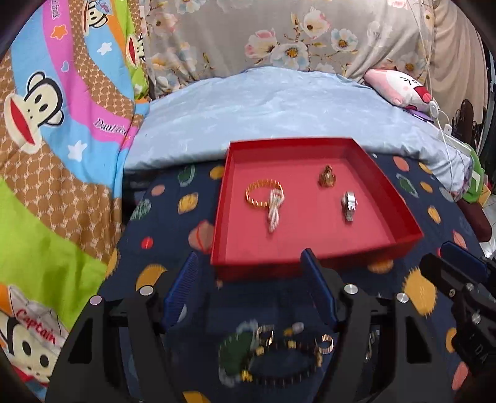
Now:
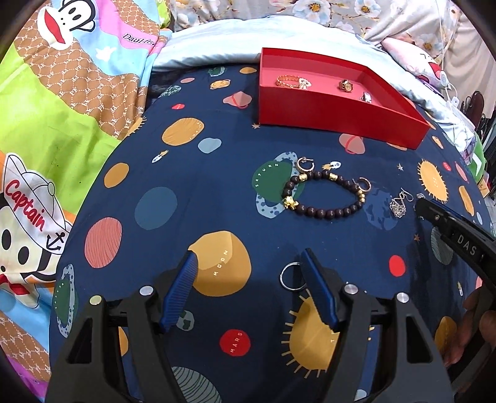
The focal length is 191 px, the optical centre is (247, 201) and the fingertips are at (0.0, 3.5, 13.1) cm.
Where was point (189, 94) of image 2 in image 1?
[158, 221]
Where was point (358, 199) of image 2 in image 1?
[315, 361]
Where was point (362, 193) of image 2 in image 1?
[321, 355]
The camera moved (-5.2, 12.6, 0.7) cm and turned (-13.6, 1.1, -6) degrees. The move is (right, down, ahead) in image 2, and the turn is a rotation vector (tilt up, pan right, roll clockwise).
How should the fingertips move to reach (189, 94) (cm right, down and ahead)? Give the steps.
Same point in image 1: (158, 221)
Lens distortion: too large to triangulate
Depth by eye ≈ 26.8 cm
Right of the camera ≈ -9.6 cm
Down from the camera ≈ -17.6 cm
Offset = (right, down, depth) − fingertips = (-9.6, -17.6, 26.8) − (0.0, 3.5, 13.1) = (-9.6, -21.1, 13.7) cm
Is that point where the fingertips would close? no
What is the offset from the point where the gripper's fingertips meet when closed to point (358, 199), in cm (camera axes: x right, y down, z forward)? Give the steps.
Same point in image 1: (315, 361)
Lens distortion: too large to triangulate
Depth by eye ≈ 15.2 cm
Right of the camera ≈ 10.0 cm
Down from the camera ≈ -0.2 cm
Offset = (right, down, depth) − fingertips = (10.0, -0.2, 15.2) − (0.0, 3.5, 13.1) = (10.0, -3.7, 2.1) cm
Is that point where the fingertips would close? no
